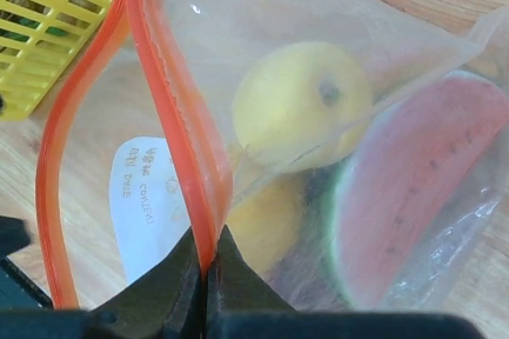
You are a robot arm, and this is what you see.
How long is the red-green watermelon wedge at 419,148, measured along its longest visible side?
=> Along its longest axis, the red-green watermelon wedge at 419,148 measures 6.4 in.
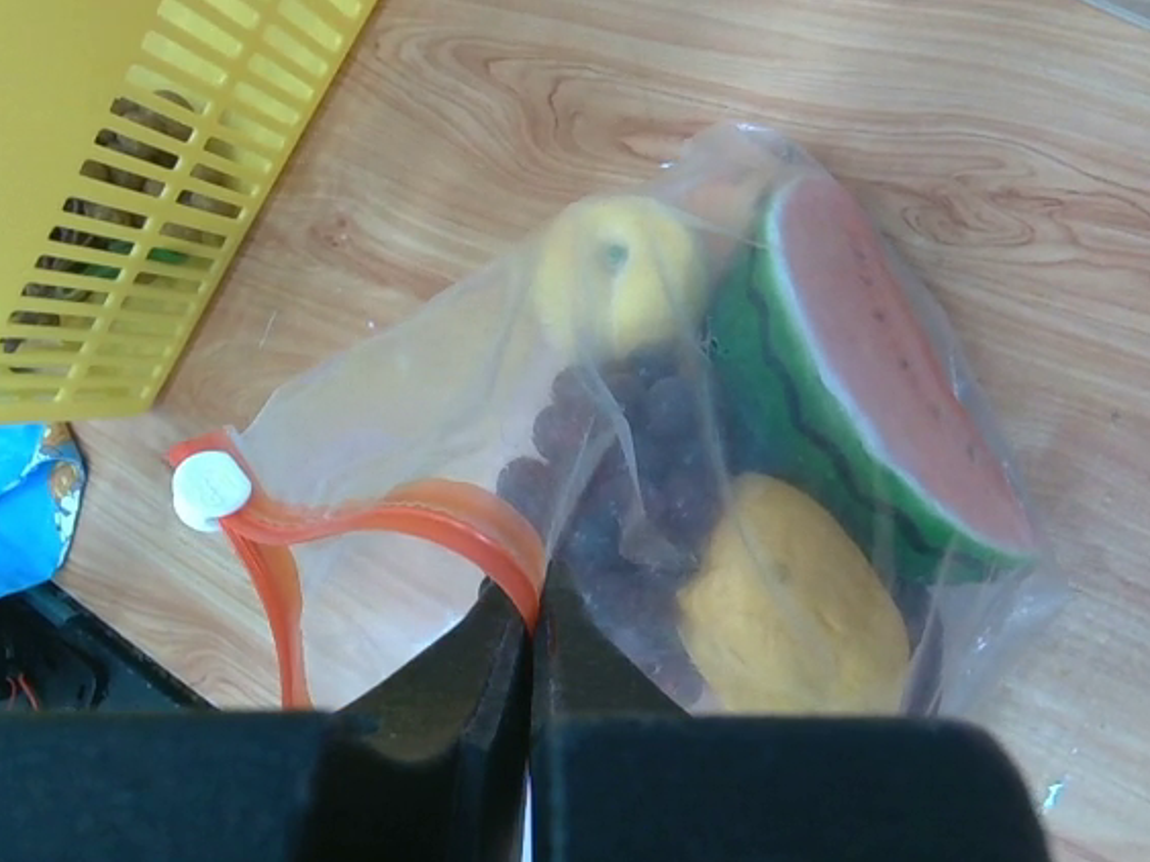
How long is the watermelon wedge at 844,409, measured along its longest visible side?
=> Along its longest axis, the watermelon wedge at 844,409 measures 5.3 in.
